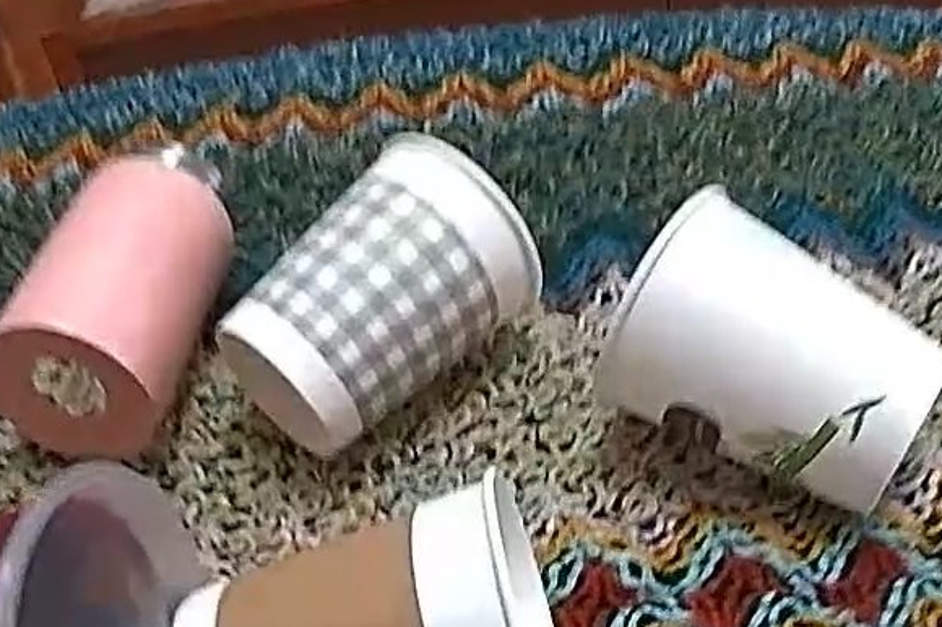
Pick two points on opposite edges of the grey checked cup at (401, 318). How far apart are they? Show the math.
True size ≈ 6.1 cm
Opposite edges: (307, 229), (453, 368)
Size in the image = sqrt((453 - 307)^2 + (368 - 229)^2) = 202 px
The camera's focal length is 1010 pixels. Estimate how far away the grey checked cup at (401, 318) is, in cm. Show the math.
Distance = focal length * true size / size in the image = 1010 * 6.1 / 202 = 30.5 cm
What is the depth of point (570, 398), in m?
0.327
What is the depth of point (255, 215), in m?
0.396
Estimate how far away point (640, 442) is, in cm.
31.1
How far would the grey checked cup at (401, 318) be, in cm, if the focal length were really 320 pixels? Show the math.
Distance = focal length * true size / size in the image = 320 * 6.1 / 202 = 9.7 cm
